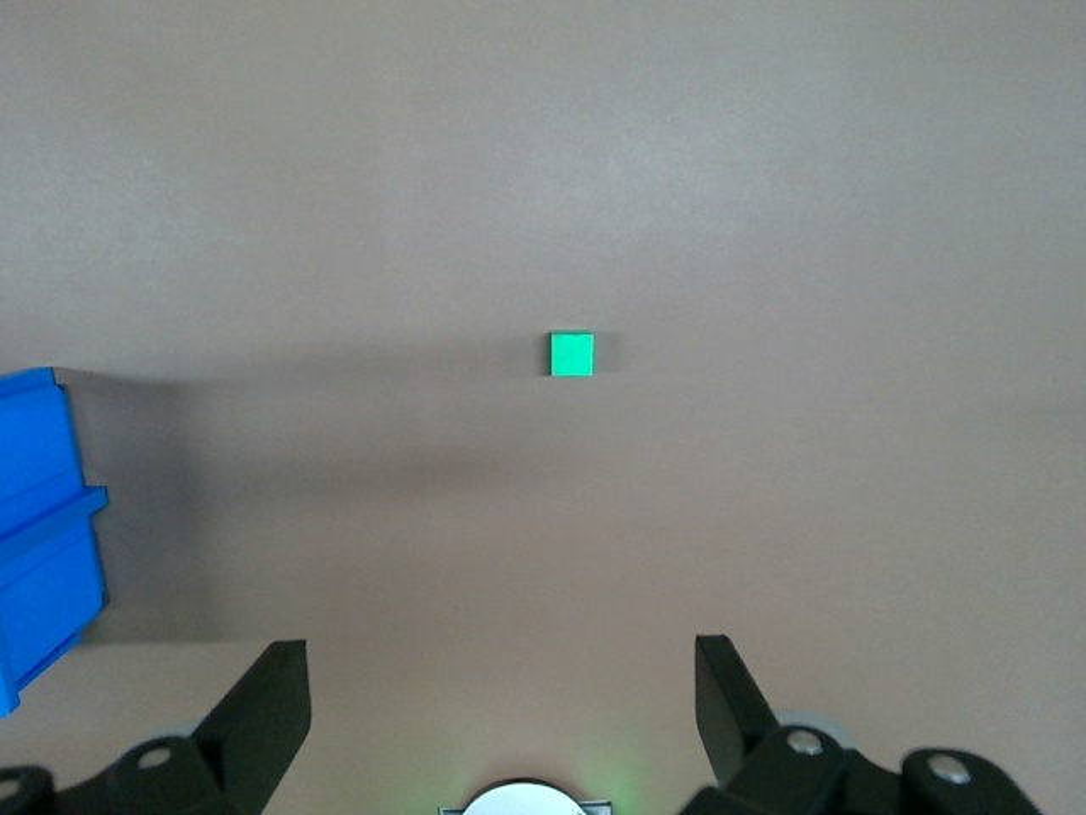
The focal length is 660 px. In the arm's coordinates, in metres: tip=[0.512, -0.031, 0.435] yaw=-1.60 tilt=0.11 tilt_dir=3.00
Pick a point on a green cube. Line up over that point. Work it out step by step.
Green cube: pixel (570, 354)
Where the gripper would land: (536, 366)
Error right in the image ≈ 0.031 m
Error up in the image ≈ 0.016 m
Image right, in the arm's axes = (cos(yaw), sin(yaw)) = (cos(-1.60), sin(-1.60)) = (-0.029, -1.000)
Image up, in the arm's axes = (-sin(yaw), cos(yaw)) = (1.000, -0.029)
Move = error right · image right + error up · image up = 0.031 · (-0.029, -1.000) + 0.016 · (1.000, -0.029) = (0.015, -0.031) m
Goal = tip + move = (0.512, -0.031) + (0.015, -0.031) = (0.527, -0.062) m
Length of the move = √(0.015² + (-0.031)²) = 0.034 m
Lined up before moving (within 0.02 m)? 0.034 ≥ 0.02, so no
